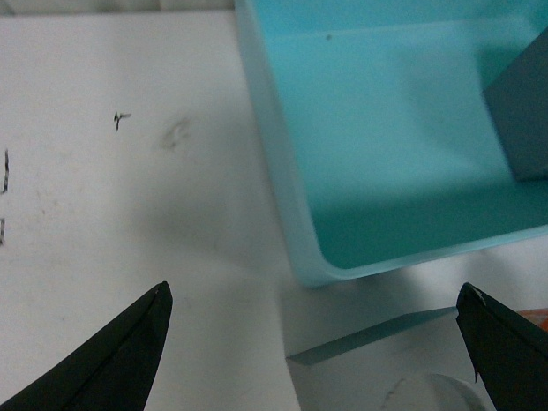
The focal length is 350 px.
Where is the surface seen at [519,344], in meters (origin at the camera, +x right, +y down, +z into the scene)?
(0.055, 0.031, 0.077)

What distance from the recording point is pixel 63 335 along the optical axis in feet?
0.709

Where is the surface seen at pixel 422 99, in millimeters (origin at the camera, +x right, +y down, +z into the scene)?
(131, -94, 310)

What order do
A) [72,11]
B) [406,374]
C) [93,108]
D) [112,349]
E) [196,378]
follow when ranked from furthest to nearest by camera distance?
1. [72,11]
2. [93,108]
3. [196,378]
4. [406,374]
5. [112,349]

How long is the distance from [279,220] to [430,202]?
0.396 feet

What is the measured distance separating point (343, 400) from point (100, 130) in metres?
0.247

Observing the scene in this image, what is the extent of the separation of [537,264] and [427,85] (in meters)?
0.173

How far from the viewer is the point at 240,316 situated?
0.231 m

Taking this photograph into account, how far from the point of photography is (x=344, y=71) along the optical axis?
1.018 feet

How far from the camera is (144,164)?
0.862ft

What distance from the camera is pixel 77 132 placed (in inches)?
10.49

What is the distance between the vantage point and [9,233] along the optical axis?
235mm

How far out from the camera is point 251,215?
0.256 meters

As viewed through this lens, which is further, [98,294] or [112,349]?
[98,294]

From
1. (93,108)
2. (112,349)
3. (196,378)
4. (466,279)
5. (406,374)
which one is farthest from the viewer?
(93,108)

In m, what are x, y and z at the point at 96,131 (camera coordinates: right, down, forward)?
(-0.135, -0.056, 0.268)

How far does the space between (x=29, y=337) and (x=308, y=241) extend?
0.622 feet

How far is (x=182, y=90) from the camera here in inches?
11.38

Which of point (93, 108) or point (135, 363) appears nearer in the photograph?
point (135, 363)

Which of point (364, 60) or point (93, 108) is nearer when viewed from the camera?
point (93, 108)

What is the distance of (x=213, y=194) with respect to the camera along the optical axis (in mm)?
259

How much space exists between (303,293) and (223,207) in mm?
83

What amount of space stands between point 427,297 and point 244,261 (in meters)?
0.132
